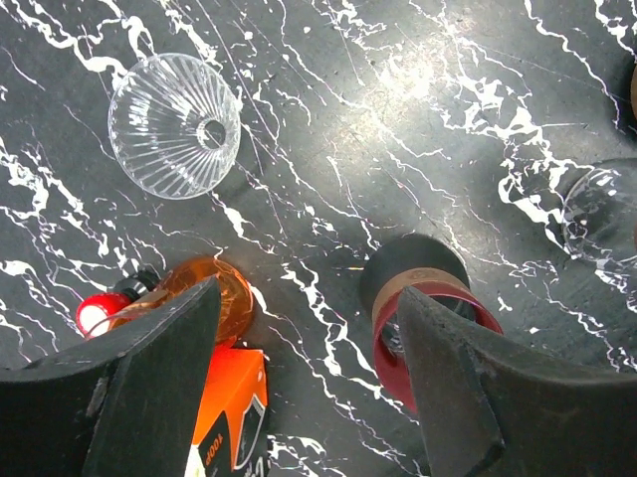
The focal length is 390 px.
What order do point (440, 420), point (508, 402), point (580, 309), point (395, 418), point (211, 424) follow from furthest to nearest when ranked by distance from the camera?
point (395, 418) → point (580, 309) → point (211, 424) → point (440, 420) → point (508, 402)

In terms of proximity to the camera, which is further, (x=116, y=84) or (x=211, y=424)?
(x=116, y=84)

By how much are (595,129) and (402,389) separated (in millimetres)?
252

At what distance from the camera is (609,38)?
0.286 metres

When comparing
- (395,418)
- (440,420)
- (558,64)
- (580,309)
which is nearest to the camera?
(440,420)

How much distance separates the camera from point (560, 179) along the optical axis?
1.011 feet

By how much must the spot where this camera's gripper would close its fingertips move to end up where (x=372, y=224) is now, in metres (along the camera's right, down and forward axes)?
(0.054, -0.034, 0.186)

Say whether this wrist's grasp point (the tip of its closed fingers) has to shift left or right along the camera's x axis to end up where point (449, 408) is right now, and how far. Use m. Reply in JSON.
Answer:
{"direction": "right", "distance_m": 0.035}

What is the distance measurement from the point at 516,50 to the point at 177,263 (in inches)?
13.23

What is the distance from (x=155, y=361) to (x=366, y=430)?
33.3 cm

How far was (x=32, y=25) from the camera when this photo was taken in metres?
0.345

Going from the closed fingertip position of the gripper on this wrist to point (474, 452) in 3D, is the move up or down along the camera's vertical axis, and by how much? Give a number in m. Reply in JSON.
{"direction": "down", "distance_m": 0.024}

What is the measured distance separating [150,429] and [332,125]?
28.0cm

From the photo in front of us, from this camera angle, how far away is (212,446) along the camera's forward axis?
0.847ft

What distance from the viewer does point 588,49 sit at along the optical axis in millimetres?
289

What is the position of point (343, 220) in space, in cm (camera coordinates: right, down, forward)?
(2.8, -1.8, 33.8)

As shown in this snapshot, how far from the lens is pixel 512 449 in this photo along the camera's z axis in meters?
0.066

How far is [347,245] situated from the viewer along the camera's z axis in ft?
1.122

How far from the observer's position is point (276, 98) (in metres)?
0.327

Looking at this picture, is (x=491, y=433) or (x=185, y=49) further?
(x=185, y=49)

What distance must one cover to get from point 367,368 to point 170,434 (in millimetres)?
283

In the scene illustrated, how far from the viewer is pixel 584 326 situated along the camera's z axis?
327mm

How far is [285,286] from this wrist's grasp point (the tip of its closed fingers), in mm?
210

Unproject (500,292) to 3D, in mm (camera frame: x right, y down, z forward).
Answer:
(161, 44, 331)

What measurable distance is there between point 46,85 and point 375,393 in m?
0.415

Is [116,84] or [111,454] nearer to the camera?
[111,454]

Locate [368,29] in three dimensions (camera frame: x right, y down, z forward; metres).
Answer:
(0.046, -0.168, 0.308)
